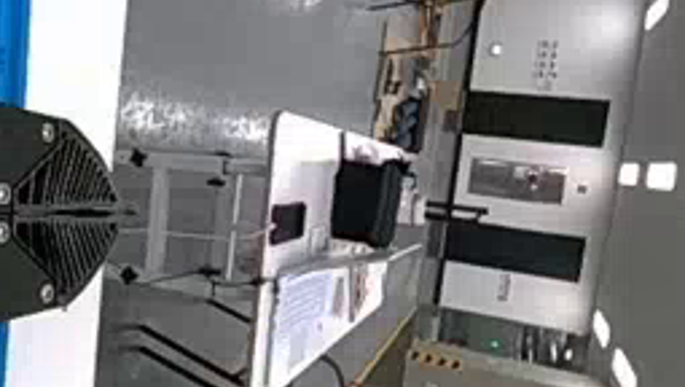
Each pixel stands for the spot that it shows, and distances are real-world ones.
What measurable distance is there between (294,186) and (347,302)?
60.7cm

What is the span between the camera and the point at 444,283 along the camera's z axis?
359.72 inches

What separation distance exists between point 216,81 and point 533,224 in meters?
7.359

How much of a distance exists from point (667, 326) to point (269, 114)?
459.0cm

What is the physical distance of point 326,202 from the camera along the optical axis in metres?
1.428

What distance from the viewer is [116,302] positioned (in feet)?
6.007

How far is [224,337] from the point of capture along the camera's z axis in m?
2.536

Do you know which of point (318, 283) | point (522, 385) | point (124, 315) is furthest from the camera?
point (522, 385)

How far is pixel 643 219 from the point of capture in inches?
276.04

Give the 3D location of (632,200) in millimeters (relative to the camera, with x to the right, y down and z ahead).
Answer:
(3686, 92, 7667)

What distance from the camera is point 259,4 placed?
268.4cm

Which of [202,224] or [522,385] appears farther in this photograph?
[522,385]

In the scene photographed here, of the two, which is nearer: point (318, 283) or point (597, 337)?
point (318, 283)

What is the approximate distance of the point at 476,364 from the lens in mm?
7606

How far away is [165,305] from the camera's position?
209.3 centimetres

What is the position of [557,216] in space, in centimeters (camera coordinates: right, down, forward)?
(314.5, 34.3, 878.2)

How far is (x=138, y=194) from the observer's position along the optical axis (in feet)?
6.247

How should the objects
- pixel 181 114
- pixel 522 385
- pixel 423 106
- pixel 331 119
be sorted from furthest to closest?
pixel 522 385, pixel 423 106, pixel 331 119, pixel 181 114

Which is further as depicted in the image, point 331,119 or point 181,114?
point 331,119

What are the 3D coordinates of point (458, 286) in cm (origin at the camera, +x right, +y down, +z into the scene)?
(176.8, 144.1, 910.0)

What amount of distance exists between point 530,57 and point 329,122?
19.875 feet

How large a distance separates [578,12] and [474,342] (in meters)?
5.089

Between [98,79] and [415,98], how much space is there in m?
5.083
